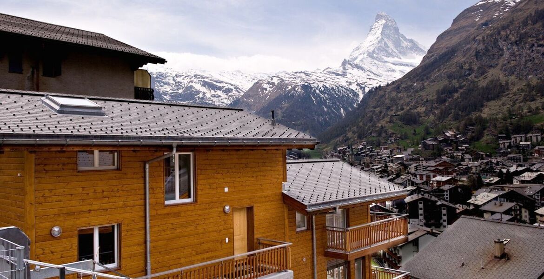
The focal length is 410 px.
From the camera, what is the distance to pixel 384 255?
70.6m

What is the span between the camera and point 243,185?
13406 millimetres

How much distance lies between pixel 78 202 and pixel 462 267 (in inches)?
1157

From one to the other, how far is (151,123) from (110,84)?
10.1 meters

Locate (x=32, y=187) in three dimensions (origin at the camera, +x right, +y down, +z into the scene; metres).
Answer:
(-5.30, 1.06, 9.12)

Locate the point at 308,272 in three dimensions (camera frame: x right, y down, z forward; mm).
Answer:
(1402, 5035, 15641)

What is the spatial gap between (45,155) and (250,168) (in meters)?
6.21

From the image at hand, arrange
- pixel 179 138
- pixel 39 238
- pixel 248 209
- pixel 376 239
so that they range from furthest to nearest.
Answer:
1. pixel 376 239
2. pixel 248 209
3. pixel 179 138
4. pixel 39 238

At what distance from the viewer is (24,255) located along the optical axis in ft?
21.3

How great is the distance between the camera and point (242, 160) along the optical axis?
44.1ft

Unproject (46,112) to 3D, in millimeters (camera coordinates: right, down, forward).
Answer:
(-5570, -672, 10195)

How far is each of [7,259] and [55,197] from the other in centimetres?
350

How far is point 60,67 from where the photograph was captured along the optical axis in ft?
60.2

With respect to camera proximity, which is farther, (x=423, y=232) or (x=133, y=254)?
(x=423, y=232)

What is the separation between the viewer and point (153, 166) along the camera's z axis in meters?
11.4

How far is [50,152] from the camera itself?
9.43m

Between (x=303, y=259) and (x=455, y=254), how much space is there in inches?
870

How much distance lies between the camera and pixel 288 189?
15.1 m

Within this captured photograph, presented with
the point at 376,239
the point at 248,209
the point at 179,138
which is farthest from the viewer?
the point at 376,239

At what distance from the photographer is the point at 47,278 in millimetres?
7664

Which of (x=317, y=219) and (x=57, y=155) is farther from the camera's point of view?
(x=317, y=219)

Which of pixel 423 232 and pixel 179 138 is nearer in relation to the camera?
pixel 179 138

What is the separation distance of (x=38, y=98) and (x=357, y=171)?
14.4 meters
